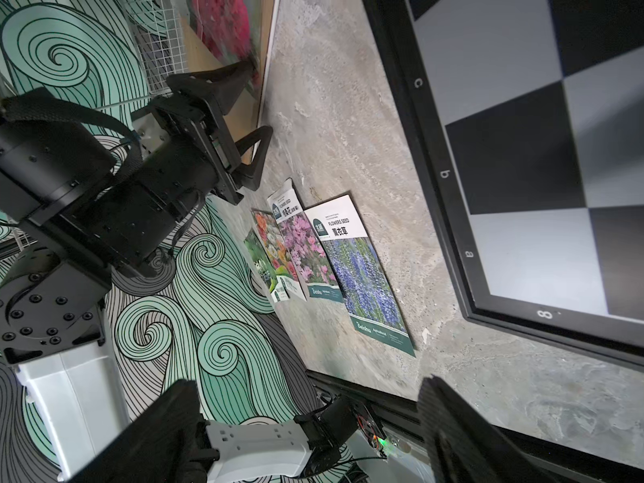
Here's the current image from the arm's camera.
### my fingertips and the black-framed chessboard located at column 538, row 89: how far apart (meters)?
0.122 m

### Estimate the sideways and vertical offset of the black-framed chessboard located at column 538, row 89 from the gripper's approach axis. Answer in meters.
0.076 m right, then 0.089 m up

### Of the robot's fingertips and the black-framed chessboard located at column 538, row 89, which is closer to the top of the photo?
the black-framed chessboard located at column 538, row 89

